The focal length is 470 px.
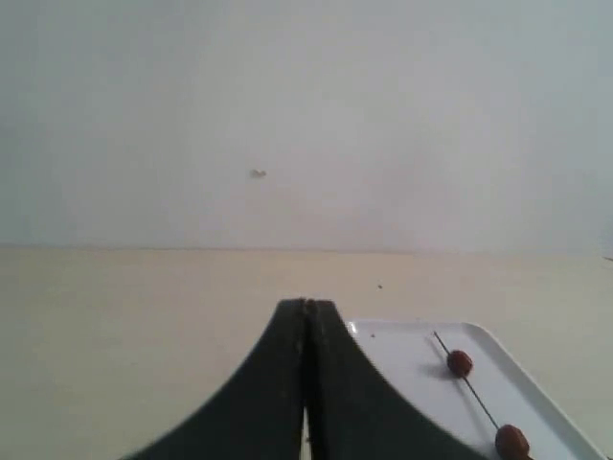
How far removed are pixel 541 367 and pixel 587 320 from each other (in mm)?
179

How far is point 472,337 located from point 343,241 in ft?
0.827

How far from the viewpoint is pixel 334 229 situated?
750mm

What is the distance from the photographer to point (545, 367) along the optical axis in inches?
21.75

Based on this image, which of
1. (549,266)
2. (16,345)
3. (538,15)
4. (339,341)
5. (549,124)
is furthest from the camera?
(549,266)

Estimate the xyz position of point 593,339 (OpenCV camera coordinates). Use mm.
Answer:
(379, 173, 626)

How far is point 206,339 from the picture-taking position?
20.07 inches

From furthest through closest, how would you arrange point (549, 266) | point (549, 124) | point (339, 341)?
point (549, 266)
point (549, 124)
point (339, 341)

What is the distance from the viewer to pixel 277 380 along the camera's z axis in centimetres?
7.9

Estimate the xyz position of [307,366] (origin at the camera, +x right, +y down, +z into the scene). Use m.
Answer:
(0.001, 0.033, 0.099)

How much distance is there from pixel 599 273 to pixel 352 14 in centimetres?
62.7

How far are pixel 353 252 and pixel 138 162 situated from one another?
0.362m

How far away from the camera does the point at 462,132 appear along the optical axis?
736 millimetres

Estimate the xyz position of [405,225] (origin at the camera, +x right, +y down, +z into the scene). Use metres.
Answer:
(0.167, 0.028, 0.781)

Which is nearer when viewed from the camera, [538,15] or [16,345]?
[16,345]

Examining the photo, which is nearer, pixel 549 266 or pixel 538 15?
pixel 538 15

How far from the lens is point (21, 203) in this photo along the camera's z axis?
61.6 centimetres

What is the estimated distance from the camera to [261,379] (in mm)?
80

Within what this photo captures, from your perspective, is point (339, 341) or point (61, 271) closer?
point (339, 341)

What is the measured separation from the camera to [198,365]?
47.1 cm

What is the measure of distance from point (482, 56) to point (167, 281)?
54.6 cm

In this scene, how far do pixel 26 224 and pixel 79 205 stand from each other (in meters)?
0.071

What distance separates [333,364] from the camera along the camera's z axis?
0.278ft
